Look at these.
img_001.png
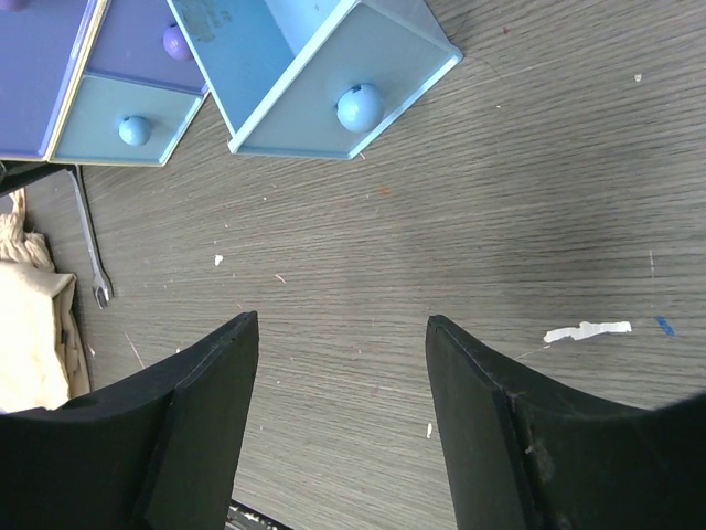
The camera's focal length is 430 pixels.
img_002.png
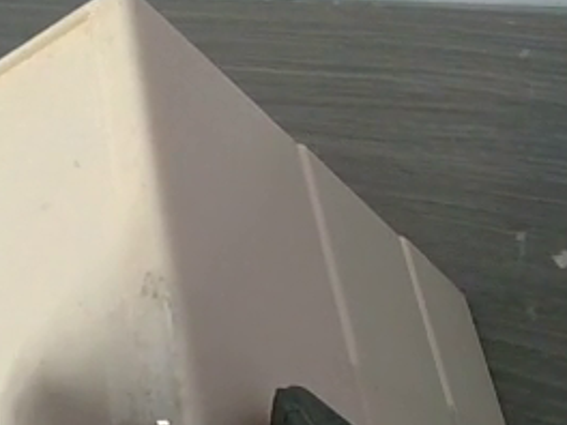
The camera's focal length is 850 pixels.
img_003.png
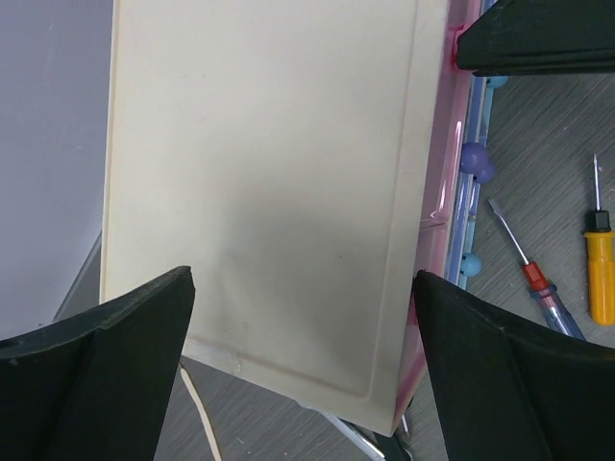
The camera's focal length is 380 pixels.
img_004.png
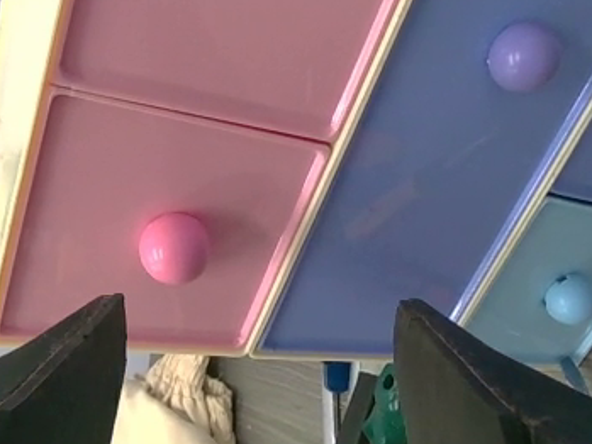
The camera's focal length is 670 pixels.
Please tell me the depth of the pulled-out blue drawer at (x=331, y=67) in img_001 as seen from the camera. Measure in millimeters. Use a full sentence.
Relative to the camera, the pulled-out blue drawer at (x=331, y=67) in img_001 sits at a depth of 148 mm.
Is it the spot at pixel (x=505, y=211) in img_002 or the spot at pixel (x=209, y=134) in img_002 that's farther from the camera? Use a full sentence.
Ranking the spot at pixel (x=505, y=211) in img_002 and the spot at pixel (x=209, y=134) in img_002 by depth, the farther comes out as the spot at pixel (x=505, y=211) in img_002.
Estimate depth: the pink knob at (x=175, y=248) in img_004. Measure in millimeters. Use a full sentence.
Relative to the camera, the pink knob at (x=175, y=248) in img_004 sits at a depth of 173 mm.
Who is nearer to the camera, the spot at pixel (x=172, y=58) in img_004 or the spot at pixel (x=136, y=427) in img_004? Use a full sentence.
Looking at the spot at pixel (x=172, y=58) in img_004 and the spot at pixel (x=136, y=427) in img_004, the camera sits closer to the spot at pixel (x=172, y=58) in img_004.
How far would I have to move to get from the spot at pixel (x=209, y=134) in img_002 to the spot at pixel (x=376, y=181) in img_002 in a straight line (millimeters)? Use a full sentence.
A straight line from the spot at pixel (x=209, y=134) in img_002 to the spot at pixel (x=376, y=181) in img_002 would be 236 mm long.
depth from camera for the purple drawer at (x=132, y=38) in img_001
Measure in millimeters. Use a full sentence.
The purple drawer at (x=132, y=38) in img_001 sits 229 mm from the camera.
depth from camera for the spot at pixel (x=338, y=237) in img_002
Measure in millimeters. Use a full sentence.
The spot at pixel (x=338, y=237) in img_002 is at a depth of 228 mm.
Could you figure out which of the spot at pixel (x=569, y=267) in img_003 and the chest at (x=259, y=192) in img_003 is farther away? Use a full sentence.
Comparing the spot at pixel (x=569, y=267) in img_003 with the chest at (x=259, y=192) in img_003, the object at greater depth is the spot at pixel (x=569, y=267) in img_003.
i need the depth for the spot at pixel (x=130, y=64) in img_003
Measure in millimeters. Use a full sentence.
The photo places the spot at pixel (x=130, y=64) in img_003 at a depth of 183 mm.
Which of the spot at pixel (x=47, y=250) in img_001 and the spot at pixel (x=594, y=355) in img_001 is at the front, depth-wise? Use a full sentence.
Between the spot at pixel (x=47, y=250) in img_001 and the spot at pixel (x=594, y=355) in img_001, the one that comes first in depth is the spot at pixel (x=594, y=355) in img_001.
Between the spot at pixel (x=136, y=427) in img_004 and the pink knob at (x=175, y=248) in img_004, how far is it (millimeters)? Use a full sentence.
The Euclidean distance from the pink knob at (x=175, y=248) in img_004 to the spot at pixel (x=136, y=427) in img_004 measures 502 mm.
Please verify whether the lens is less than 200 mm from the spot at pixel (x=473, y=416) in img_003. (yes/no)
yes
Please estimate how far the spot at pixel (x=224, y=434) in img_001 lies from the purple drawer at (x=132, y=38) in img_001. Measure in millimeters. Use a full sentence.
distance from the spot at pixel (x=224, y=434) in img_001 to the purple drawer at (x=132, y=38) in img_001 is roughly 221 mm
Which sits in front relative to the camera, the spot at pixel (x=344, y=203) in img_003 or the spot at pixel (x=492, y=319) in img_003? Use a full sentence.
Of the spot at pixel (x=344, y=203) in img_003 and the spot at pixel (x=492, y=319) in img_003, the shallower in depth is the spot at pixel (x=492, y=319) in img_003.
